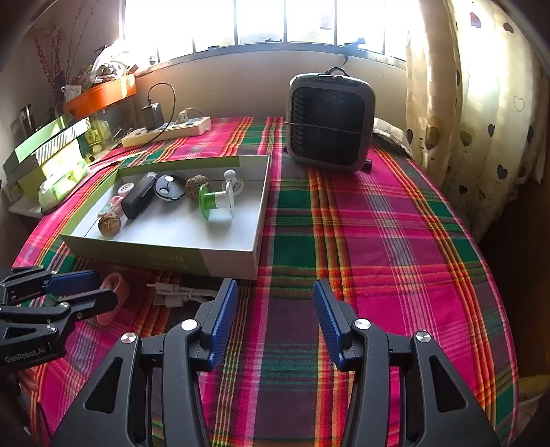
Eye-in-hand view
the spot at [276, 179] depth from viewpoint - 26.7 centimeters
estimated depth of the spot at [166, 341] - 6.5 centimeters
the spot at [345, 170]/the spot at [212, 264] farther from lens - The spot at [345, 170]
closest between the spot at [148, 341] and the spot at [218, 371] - The spot at [148, 341]
